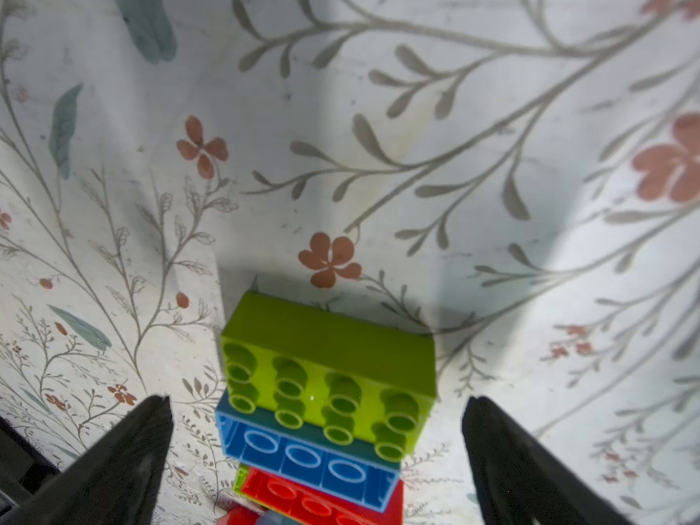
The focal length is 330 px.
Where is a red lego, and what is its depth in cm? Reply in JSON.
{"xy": [314, 508], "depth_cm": 14.3}
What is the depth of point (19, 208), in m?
0.12
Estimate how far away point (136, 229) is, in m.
0.11
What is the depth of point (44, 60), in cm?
8.9
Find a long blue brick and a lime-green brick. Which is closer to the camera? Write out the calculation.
Long blue brick: at (347, 471), depth ≈ 12.0 cm
Lime-green brick: at (340, 373), depth ≈ 9.4 cm
Comparison: 9.4 < 12.0
Answer: lime-green brick
